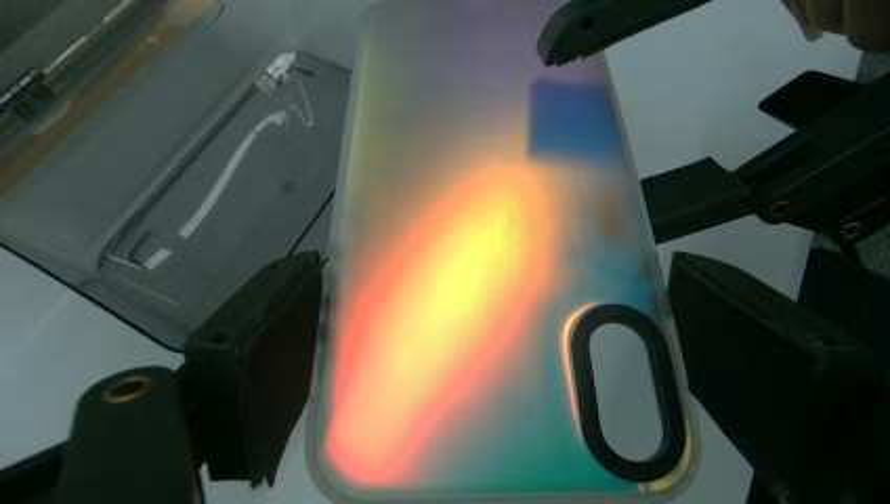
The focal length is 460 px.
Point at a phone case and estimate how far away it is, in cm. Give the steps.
Location: (492, 246)
Opposite edges: (332, 250), (653, 250)
Apparent size = 653 - 332 = 321 px
True size ≈ 6.4 cm
Distance = focal length · true size / apparent size = 460 · 6.4 / 321 = 9.2 cm
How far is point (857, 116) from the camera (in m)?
0.12
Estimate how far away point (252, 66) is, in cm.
36.2
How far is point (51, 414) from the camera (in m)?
0.26
